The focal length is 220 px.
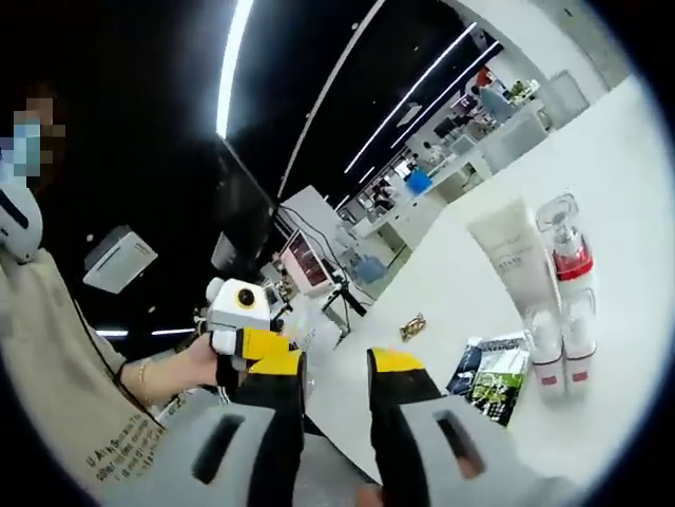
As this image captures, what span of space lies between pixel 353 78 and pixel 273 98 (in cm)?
133.7

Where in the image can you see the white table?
(633,180)

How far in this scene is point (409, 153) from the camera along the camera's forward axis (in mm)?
5141

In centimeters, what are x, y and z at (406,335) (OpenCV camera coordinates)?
(15.2, 17.8, 43.8)

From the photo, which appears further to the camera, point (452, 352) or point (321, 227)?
point (321, 227)

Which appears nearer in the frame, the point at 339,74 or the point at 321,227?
the point at 339,74

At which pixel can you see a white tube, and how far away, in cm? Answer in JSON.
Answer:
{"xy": [517, 259], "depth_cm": 13.4}

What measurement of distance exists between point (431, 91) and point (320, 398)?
234.46 inches

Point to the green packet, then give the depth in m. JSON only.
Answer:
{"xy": [487, 375], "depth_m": 0.194}

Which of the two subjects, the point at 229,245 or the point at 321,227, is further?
the point at 321,227

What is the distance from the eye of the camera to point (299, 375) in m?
0.079

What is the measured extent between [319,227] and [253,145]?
225.2cm

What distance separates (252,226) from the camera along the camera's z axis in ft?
2.430

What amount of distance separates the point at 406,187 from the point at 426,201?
456 mm

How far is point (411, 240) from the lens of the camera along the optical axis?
304.9 centimetres

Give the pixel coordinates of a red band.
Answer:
[573, 267]

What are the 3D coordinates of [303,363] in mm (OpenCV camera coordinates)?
(-15, 50, 91)

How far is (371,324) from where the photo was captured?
24.67 inches

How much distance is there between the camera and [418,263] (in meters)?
0.754

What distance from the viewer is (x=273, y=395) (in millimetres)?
63

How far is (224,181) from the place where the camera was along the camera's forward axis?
2.342ft
